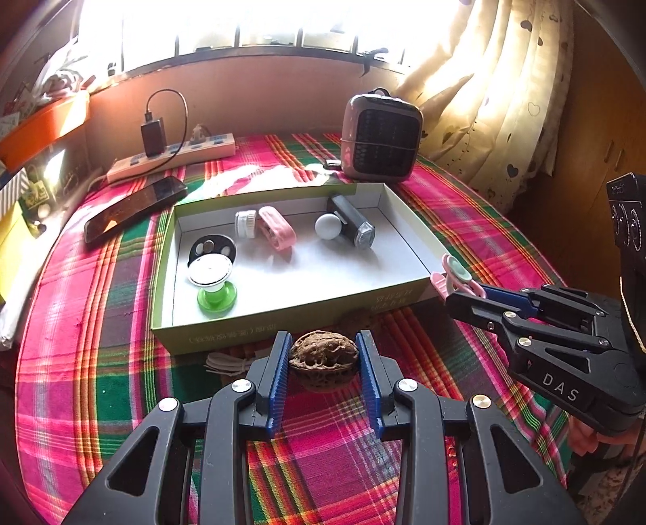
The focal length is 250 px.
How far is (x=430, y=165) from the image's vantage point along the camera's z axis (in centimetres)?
48.8

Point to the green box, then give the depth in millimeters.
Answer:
[283, 324], 159 millimeters

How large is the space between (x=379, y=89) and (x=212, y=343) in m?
0.408

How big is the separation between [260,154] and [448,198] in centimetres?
34.1

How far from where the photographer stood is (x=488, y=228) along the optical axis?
32.7 cm

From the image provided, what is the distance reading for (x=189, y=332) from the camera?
0.134m

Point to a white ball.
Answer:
(328,226)

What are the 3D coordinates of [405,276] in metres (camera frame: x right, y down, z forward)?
(0.079, 0.002, 0.229)

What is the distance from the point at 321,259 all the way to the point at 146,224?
0.219m

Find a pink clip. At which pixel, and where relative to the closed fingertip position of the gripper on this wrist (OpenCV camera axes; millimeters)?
(277,226), offset (-42, -78, 92)

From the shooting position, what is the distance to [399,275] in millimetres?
229

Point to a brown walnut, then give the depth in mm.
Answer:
(324,358), 101 mm

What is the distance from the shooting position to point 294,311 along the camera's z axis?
6.01 inches

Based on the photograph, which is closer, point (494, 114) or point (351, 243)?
point (351, 243)

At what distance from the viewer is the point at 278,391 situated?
82 mm

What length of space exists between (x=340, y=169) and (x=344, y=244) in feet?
0.629

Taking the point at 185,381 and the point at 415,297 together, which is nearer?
the point at 185,381

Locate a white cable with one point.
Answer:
(230,362)

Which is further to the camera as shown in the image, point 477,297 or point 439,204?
point 439,204

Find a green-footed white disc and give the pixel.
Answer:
[212, 279]

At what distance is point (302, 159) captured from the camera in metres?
0.401

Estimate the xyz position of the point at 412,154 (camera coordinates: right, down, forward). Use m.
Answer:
(0.134, -0.181, 0.325)

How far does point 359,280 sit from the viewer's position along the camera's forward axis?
0.220 metres
